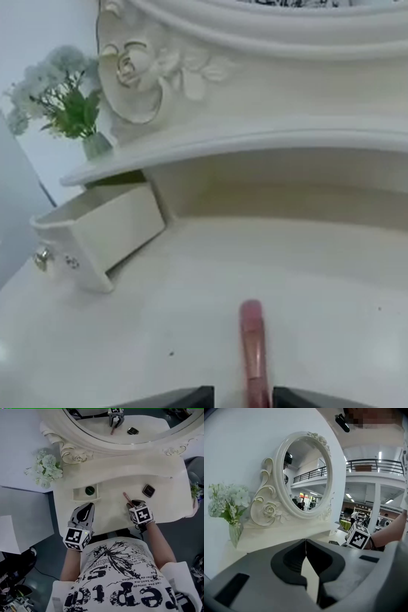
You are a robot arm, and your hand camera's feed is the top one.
[request] Find the depth of the spot at <122, 109>.
[reply] roughly 0.359 m
[request] what's the real distance the spot at <166, 319> to the slim pink lip tube @ <251, 337>
[reply] roughly 0.070 m
[request] Report the depth value at the slim pink lip tube @ <251, 337>.
[reply] roughly 0.111 m
[request] What's the distance between the spot at <209, 139> and the spot at <273, 283>?
[reply] roughly 0.122 m
[request] Farther one, the spot at <95, 145> or the spot at <273, 283>?
[reply] the spot at <95, 145>
[request] I'm wondering how far the spot at <95, 145> is from the spot at <122, 109>.
[reply] roughly 0.088 m
[request] From this vantage point, how far off is the spot at <232, 224>?
[reply] roughly 0.238 m
